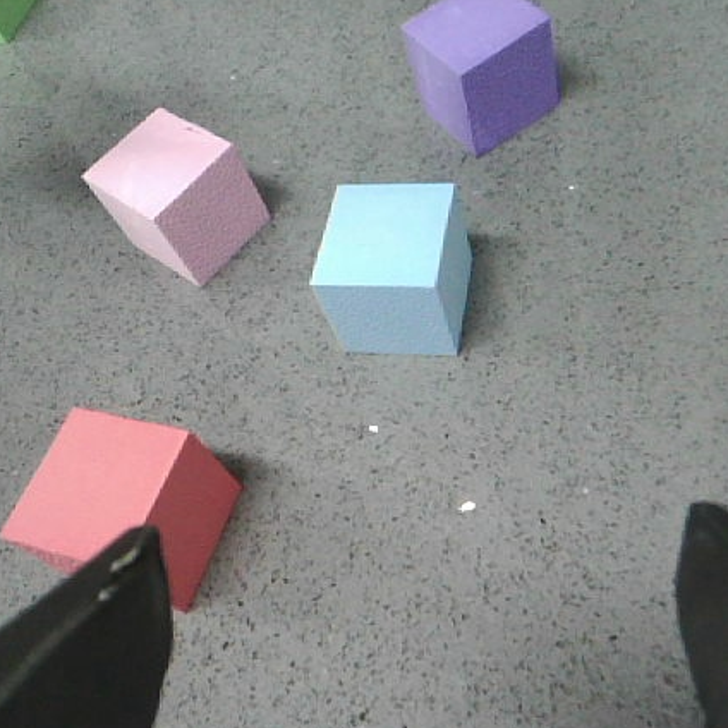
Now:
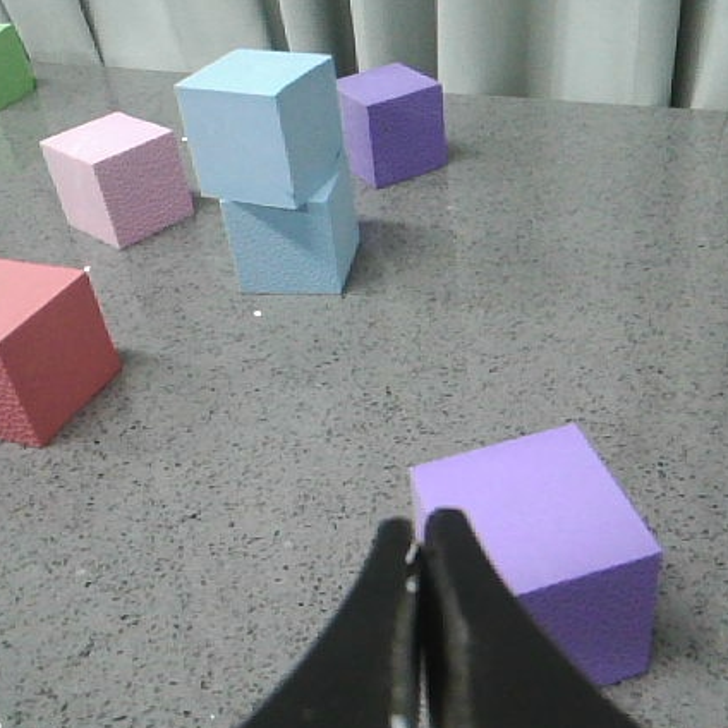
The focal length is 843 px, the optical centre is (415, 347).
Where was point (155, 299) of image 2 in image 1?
[256, 371]
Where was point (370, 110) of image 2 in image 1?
[464, 79]
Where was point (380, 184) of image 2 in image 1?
[480, 151]
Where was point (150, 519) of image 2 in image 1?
[318, 720]
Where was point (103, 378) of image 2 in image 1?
[228, 509]
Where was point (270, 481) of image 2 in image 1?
[434, 665]
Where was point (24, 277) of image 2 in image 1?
[130, 441]
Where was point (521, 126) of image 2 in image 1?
[644, 19]
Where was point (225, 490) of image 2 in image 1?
[389, 677]
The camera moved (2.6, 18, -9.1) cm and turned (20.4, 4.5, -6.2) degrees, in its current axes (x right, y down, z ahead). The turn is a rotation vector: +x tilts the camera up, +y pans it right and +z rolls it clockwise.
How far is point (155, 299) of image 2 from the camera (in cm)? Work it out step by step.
In image 1: (256, 371)
Lens distortion: small
With the camera's turn undone = (256, 371) rotated by (-20.4, -4.5, 6.2) degrees = (152, 668)
Shift in y = 668 - 299 = 369 px
Pixels from centre = 668 - 347 = 321 px
Depth = (focal length · move down - pixels from centre · move ahead) / shift = (843 · 18 - 321 · (-9.1)) / 369 = (15174 - (-2921.1)) / 369 = 18095.1 / 369 = 49.0 cm
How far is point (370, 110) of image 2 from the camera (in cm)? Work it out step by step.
In image 1: (464, 79)
Lens distortion: small
With the camera's turn undone = (464, 79) rotated by (-20.4, -4.5, 6.2) degrees = (408, 390)
Shift in y = 390 - 110 = 280 px
Pixels from centre = 390 - 347 = 43 px
Depth = (focal length · move down - pixels from centre · move ahead) / shift = (843 · 18 - 43 · (-9.1)) / 280 = (15174 - (-391.3)) / 280 = 15565.3 / 280 = 55.6 cm
